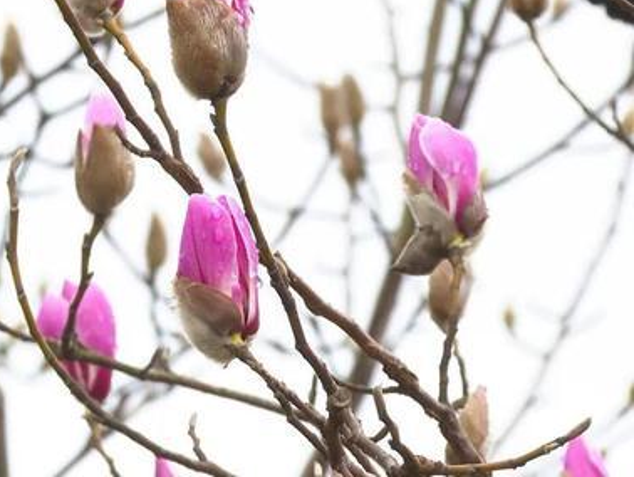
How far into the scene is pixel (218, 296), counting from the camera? Depth: 0.660 metres.
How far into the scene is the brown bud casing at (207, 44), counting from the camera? Depth: 0.661 metres.
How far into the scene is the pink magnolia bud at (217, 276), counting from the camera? Depth: 0.662 metres.
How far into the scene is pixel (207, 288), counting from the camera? Depth: 0.660 metres.
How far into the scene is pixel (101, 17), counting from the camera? Depth: 0.725 metres.
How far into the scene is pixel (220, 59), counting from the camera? Depth: 0.662 metres.
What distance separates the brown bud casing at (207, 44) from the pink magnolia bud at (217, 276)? approx 0.060 metres
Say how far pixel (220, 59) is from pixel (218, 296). Roughly 0.061 metres.
